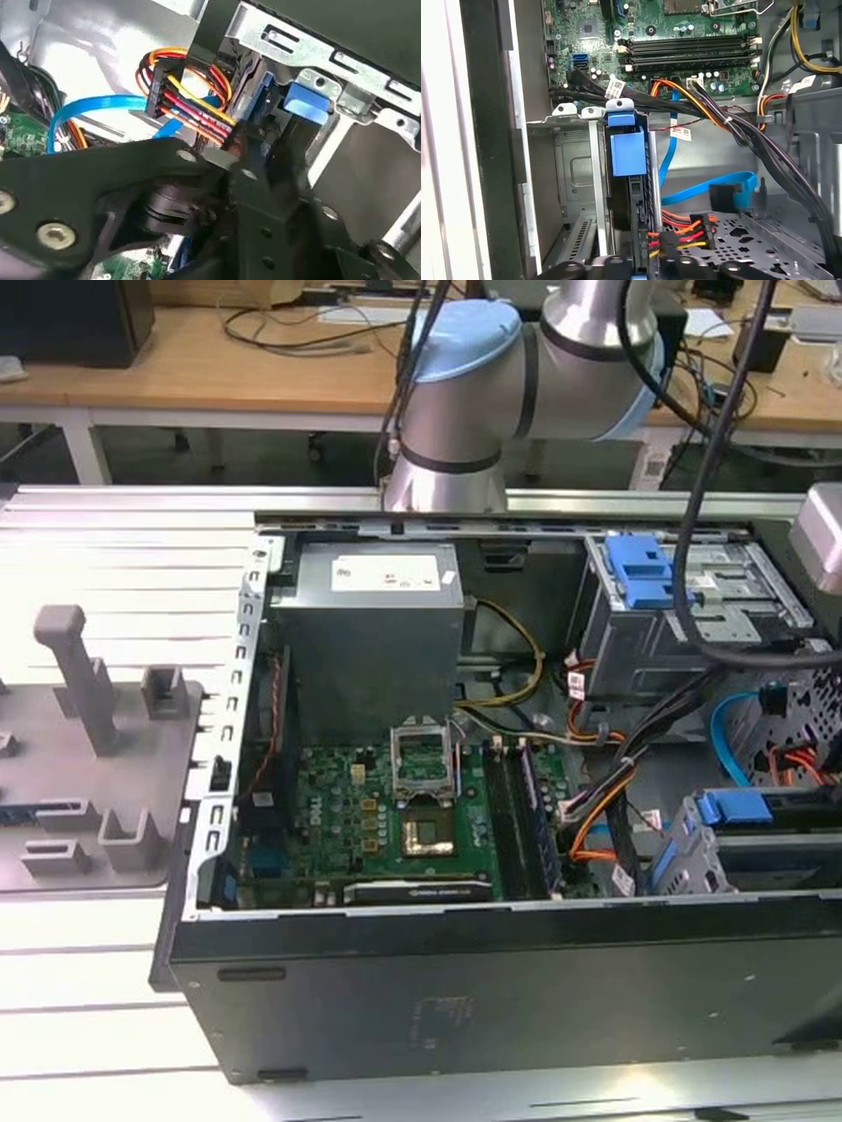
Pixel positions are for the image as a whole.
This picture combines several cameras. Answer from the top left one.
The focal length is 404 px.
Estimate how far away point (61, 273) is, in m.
0.064
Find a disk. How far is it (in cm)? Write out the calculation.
Position in the image: (306, 103)
Opposite edges: (286, 94), (328, 112)
Size in the image = sqrt((328 - 286)^2 + (112 - 94)^2) = 46 px
Actual size: about 1.7 cm
Distance from the camera = focal length * actual size / size in the image = 404 * 1.7 / 46 = 14.9 cm
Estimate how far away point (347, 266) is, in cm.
9.5
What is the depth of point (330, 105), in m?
0.153
